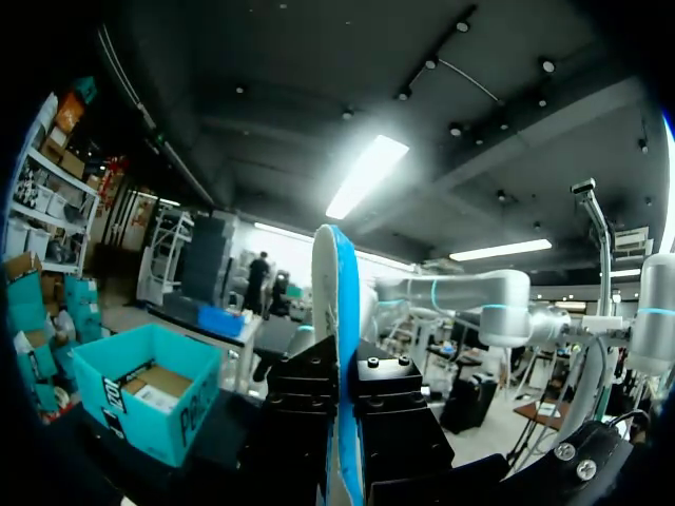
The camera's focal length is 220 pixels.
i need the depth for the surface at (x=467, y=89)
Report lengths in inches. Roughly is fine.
50 in
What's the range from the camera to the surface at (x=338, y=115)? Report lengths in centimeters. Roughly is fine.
207 cm
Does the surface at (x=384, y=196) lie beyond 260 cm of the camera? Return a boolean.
true
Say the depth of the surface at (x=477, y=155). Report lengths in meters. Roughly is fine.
1.71 m
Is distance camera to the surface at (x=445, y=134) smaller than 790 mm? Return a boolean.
false
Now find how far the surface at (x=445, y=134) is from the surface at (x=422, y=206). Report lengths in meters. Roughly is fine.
1.58 m
